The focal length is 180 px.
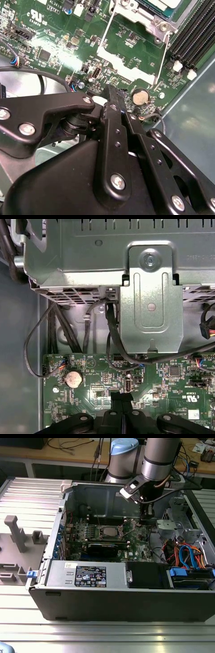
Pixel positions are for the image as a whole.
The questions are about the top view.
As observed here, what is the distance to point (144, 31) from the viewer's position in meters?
0.185

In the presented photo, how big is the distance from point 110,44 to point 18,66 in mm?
100

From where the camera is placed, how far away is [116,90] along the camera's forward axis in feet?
0.534

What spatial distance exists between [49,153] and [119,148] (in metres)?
0.099

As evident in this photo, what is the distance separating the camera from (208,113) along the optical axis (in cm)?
17.6

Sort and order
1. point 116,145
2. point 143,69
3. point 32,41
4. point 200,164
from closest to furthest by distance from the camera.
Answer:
point 116,145
point 200,164
point 32,41
point 143,69

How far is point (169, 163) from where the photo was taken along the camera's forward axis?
107mm

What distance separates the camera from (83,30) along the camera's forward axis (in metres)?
0.181

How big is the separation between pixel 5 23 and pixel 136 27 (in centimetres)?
13.4

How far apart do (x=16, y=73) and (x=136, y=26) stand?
0.154 meters

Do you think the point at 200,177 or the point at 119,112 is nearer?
the point at 200,177

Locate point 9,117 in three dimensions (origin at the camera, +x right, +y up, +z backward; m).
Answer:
(-0.039, -0.004, -0.068)

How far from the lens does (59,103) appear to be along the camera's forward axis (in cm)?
9.4

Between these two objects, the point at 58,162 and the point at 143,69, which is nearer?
the point at 58,162

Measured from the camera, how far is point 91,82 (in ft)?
0.699

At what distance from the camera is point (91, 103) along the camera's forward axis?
0.369ft

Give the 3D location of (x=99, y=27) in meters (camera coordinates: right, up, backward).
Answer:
(-0.008, 0.082, -0.180)
